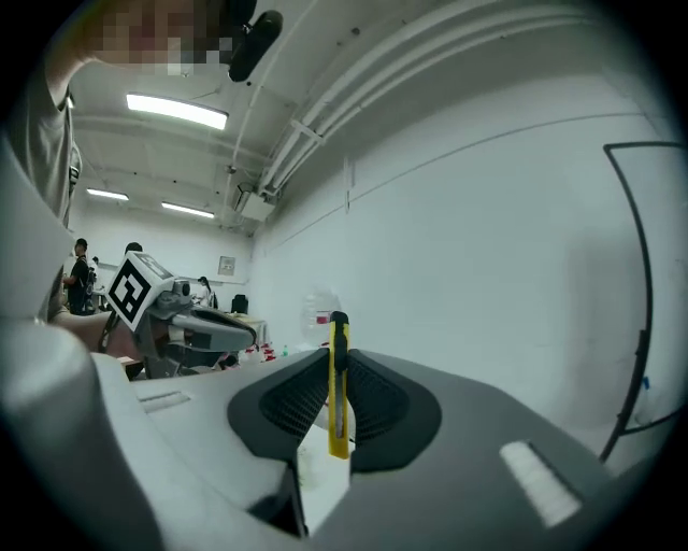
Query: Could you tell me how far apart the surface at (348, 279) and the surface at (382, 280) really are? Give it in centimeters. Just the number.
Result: 32.1
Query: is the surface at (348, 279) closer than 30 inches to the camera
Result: Nope
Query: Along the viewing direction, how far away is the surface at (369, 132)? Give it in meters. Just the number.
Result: 1.349
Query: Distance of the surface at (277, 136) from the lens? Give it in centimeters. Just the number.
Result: 189.8
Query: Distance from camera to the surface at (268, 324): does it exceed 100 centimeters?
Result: Yep
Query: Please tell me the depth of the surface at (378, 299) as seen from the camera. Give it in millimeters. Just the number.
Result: 1056
